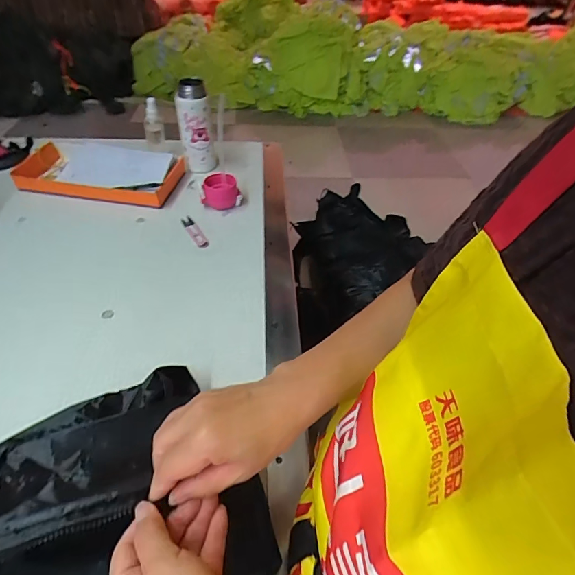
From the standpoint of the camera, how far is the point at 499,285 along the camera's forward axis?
0.714ft

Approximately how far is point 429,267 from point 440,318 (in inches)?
4.17

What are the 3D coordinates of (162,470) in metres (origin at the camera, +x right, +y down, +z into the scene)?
(-0.085, 0.124, 0.271)

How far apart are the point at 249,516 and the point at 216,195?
55.6 centimetres

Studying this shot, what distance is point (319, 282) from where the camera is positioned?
1.28 meters

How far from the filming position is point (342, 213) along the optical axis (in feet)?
4.49

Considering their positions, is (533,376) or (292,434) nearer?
(533,376)

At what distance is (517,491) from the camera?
0.468 ft

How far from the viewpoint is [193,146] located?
853mm

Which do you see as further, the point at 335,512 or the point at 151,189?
the point at 151,189

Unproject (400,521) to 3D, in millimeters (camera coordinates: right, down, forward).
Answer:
(54, 111, 190)

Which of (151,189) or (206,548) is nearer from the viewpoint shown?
(206,548)

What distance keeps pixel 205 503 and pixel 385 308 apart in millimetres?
229

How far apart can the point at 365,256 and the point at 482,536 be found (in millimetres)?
1201

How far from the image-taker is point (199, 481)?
0.28 m

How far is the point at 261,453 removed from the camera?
28.2cm

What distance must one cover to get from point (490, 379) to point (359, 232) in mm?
1157

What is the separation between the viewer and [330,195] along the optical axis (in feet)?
4.66

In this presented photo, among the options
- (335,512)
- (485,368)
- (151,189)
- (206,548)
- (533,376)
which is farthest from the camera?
(151,189)

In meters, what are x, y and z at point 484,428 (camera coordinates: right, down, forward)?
(0.090, 0.065, 0.183)

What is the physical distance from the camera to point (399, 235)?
1404 mm

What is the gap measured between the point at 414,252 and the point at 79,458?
123.6 centimetres

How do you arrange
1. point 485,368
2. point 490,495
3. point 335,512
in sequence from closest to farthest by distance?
1. point 490,495
2. point 485,368
3. point 335,512
